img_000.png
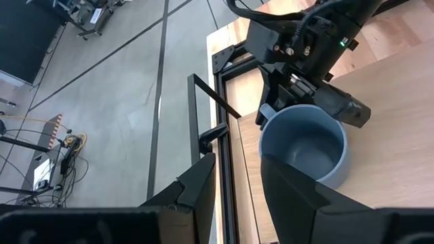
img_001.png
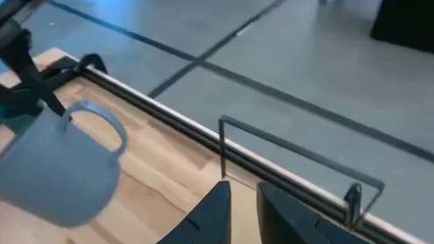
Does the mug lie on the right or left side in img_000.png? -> right
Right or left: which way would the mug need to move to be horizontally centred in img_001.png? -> right
